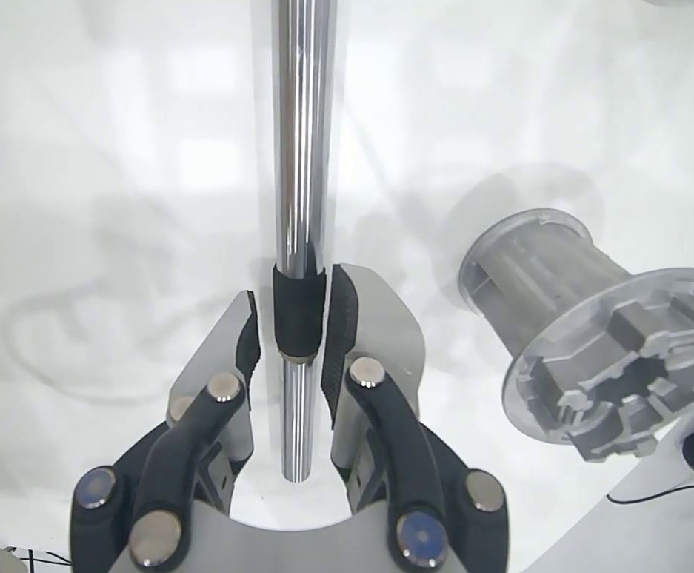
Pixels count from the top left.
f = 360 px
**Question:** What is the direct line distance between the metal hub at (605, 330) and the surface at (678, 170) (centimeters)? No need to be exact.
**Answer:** The distance is about 8 cm.

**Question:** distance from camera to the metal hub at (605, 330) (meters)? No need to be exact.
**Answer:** 0.09 m.

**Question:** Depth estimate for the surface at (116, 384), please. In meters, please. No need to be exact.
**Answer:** Maybe 0.16 m.

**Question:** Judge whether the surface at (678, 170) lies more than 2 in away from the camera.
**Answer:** Yes.

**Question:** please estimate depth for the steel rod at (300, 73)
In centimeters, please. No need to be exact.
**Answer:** The steel rod at (300, 73) sits about 8 cm away.

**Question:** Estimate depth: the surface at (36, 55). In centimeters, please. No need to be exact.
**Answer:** Maybe 9 cm.

